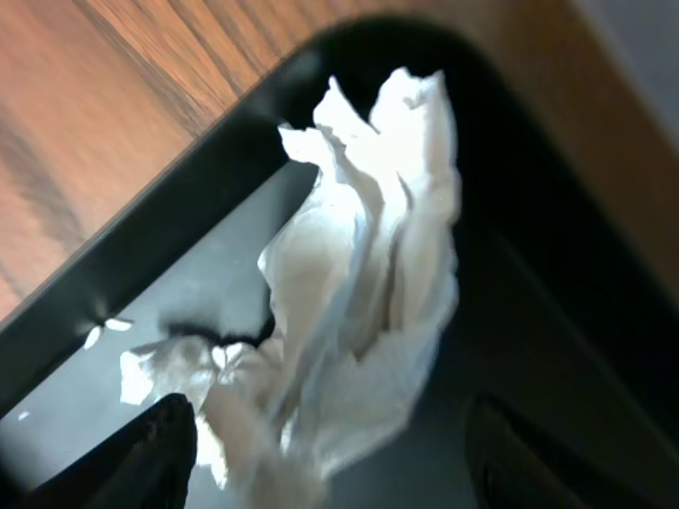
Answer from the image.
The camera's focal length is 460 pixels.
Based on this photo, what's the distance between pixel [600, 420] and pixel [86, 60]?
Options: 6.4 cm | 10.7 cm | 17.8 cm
17.8 cm
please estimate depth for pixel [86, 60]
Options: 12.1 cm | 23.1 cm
12.1 cm
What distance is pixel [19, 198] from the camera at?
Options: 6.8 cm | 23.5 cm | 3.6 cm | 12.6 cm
12.6 cm
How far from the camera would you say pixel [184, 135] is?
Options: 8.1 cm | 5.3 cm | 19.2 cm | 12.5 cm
12.5 cm
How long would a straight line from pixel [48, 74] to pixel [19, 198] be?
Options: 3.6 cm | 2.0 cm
3.6 cm
